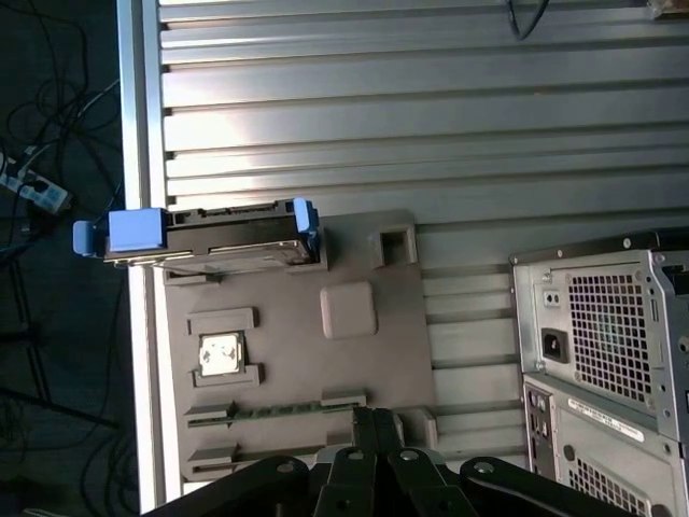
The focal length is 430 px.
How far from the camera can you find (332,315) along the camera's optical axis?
0.734 feet

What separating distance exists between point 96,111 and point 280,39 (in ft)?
3.460

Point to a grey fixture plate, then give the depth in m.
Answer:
(398,324), 0.362 m

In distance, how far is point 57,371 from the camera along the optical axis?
114.0cm

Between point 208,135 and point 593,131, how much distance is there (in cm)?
34.3

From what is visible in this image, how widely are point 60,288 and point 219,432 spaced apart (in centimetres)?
104.1

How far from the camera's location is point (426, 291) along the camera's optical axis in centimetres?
36.9

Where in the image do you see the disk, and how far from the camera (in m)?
(206,240), 0.215 m

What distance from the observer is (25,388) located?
3.712 feet

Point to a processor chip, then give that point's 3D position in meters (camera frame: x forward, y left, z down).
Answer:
(221, 351), at (0.349, 0.099, 0.070)

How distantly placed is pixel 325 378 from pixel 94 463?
111.0cm

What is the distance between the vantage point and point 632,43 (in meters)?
0.385

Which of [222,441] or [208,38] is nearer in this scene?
[222,441]

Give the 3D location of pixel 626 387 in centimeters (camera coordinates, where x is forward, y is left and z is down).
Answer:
(25.1, -16.8, 7.2)

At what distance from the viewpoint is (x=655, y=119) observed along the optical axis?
380 millimetres

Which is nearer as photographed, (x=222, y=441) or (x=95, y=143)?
(x=222, y=441)

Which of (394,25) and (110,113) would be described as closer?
(394,25)

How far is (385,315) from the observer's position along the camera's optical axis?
36.2 cm

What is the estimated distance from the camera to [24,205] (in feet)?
3.679

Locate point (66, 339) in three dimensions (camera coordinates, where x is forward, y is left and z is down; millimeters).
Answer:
(1145, 748, 199)
